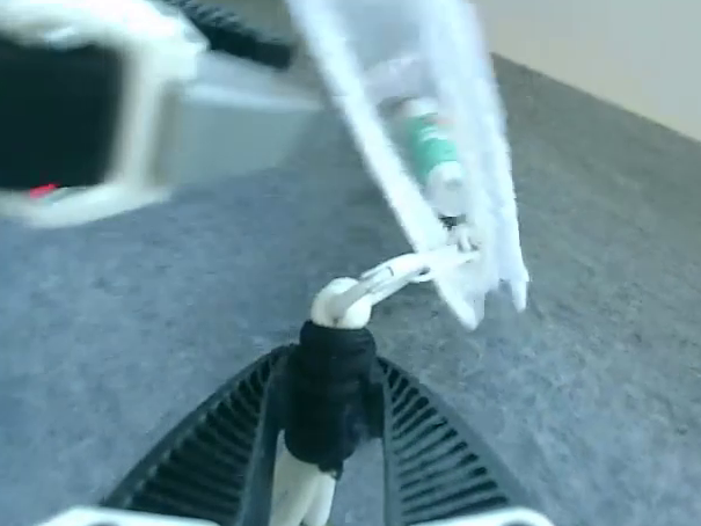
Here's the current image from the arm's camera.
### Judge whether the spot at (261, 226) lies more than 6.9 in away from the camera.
yes

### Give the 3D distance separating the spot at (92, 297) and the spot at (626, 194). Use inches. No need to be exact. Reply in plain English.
From the spot at (92, 297) to the spot at (626, 194) it is 13 in.

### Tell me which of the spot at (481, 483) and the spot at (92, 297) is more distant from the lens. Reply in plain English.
Of the spot at (481, 483) and the spot at (92, 297), the camera is farther from the spot at (92, 297).

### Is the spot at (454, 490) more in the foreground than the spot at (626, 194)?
yes

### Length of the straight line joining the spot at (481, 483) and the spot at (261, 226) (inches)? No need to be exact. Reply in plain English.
The 3D distance between the spot at (481, 483) and the spot at (261, 226) comes to 10 in.

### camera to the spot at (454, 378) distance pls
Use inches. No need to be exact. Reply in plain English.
Looking through the camera, the spot at (454, 378) is about 10 in away.

